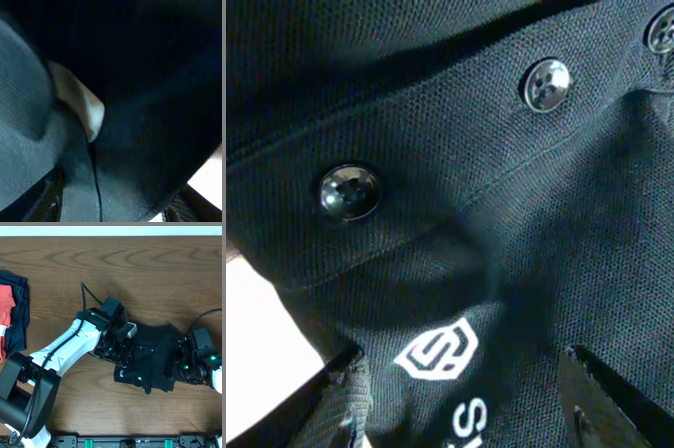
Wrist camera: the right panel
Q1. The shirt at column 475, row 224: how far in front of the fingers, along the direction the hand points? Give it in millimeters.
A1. 11 millimeters.

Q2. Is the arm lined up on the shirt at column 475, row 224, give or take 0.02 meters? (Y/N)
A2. N.

